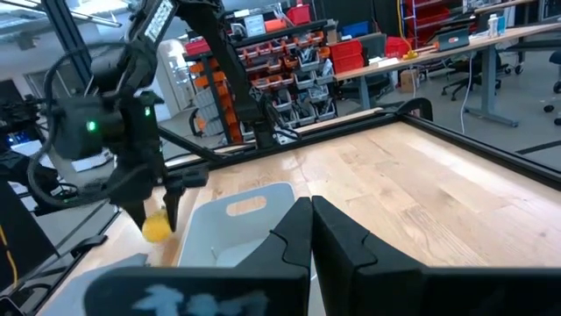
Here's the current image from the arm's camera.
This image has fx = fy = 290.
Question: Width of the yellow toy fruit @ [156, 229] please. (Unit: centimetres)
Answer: 4.0

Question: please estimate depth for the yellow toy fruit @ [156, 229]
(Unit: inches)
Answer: 17.5

